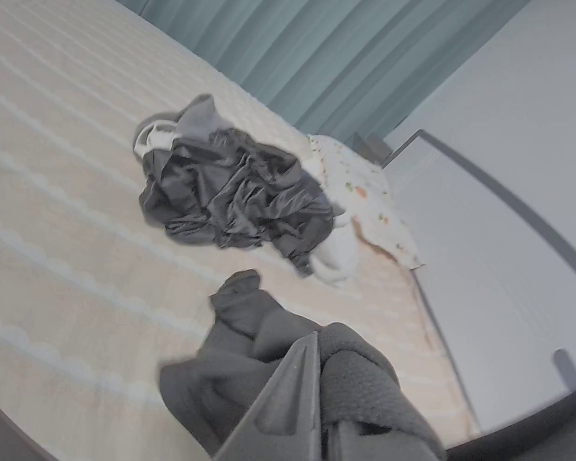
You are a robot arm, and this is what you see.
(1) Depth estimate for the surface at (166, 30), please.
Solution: 42.8in
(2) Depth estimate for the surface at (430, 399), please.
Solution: 15.7in
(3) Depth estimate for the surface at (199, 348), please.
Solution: 9.3in
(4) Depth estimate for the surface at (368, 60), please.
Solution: 46.7in
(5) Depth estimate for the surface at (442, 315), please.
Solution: 23.9in
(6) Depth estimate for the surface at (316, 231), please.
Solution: 16.5in
